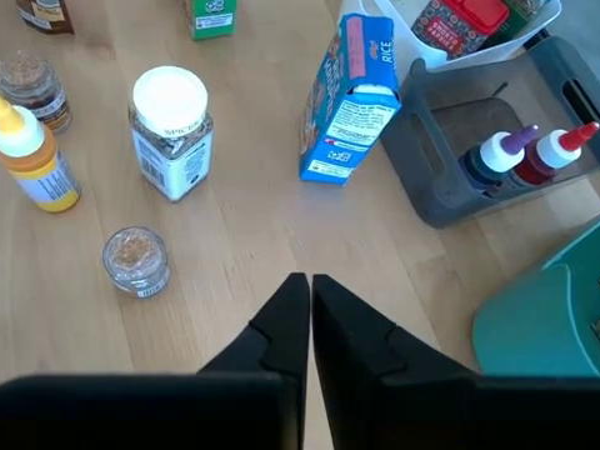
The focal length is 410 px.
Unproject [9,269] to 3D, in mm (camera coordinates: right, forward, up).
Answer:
(-211, 279, -32)

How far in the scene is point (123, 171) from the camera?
327 mm

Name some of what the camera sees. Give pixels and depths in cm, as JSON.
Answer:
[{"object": "small jar", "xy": [136, 260], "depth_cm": 25.1}]

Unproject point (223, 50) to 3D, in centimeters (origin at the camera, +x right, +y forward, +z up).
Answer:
(-7.7, 39.9, 17.4)

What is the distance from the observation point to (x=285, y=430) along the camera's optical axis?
36mm

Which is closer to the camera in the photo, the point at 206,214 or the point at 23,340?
the point at 23,340

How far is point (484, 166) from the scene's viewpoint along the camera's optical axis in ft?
1.042

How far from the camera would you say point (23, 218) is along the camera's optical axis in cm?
29.4

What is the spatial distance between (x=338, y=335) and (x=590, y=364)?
0.229m

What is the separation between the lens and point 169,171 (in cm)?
28.0

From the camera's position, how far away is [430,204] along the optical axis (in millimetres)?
364

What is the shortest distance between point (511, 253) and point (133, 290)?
342 mm

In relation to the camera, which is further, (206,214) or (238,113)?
(238,113)

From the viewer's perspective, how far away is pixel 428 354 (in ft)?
0.216

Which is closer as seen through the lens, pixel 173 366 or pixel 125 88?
pixel 173 366

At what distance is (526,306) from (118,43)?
40.8 cm

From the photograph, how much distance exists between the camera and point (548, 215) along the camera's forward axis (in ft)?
1.405
